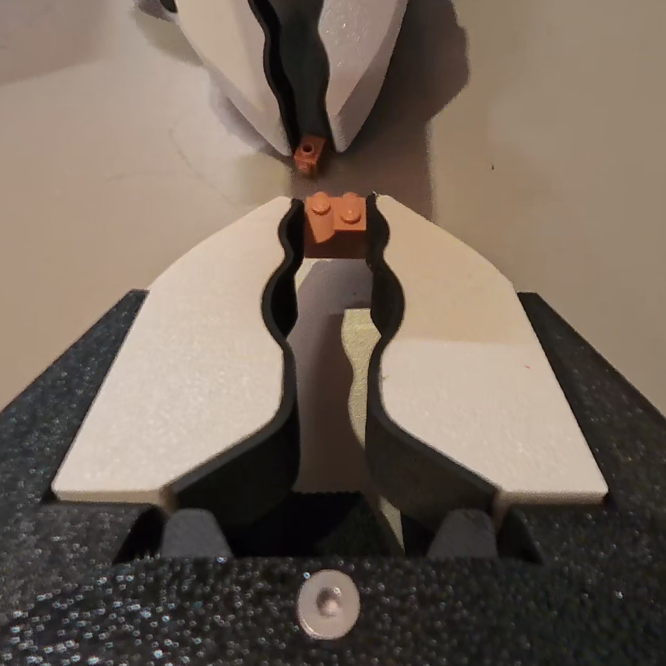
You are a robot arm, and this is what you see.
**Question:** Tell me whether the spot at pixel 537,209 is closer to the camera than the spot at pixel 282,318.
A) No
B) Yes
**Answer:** A)

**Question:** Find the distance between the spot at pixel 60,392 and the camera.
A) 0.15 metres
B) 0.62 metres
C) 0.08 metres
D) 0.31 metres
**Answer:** C)

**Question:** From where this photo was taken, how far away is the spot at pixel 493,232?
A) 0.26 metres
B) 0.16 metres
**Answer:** B)

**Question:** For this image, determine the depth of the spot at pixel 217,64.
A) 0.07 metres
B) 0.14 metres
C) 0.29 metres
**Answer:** B)

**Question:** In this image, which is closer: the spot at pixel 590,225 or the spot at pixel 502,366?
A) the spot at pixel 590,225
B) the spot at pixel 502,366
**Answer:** B)

